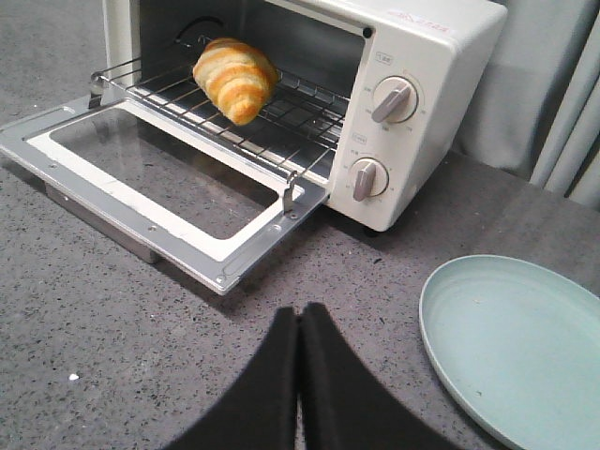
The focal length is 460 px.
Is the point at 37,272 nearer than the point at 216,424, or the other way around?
the point at 216,424

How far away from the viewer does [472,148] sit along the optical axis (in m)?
0.66

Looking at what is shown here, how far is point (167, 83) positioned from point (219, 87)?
0.497ft

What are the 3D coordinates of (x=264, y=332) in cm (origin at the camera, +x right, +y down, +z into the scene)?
(-3.0, 8.9, 35.0)

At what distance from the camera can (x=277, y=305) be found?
0.37 metres

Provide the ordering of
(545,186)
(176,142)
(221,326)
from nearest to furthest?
(221,326) < (176,142) < (545,186)

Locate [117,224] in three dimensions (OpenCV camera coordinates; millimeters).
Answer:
(-147, 7, 364)

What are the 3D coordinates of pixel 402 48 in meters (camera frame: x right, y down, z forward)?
(0.073, -0.123, 0.341)

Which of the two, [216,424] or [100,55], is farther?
[100,55]

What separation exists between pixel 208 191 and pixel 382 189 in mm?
179

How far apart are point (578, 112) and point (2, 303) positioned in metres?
0.61

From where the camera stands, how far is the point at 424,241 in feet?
1.56

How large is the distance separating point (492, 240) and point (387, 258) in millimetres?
137

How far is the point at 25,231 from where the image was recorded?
385 millimetres

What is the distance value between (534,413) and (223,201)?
32.0 centimetres

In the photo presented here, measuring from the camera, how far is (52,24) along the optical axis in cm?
73.7

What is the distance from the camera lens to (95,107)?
487 mm

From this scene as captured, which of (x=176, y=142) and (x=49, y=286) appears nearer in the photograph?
(x=49, y=286)

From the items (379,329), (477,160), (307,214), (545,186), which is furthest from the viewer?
(477,160)

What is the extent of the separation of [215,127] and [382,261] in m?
0.23

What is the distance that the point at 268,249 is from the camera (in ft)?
1.22

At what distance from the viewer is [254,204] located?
46.7 cm

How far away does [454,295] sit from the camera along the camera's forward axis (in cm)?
40.7
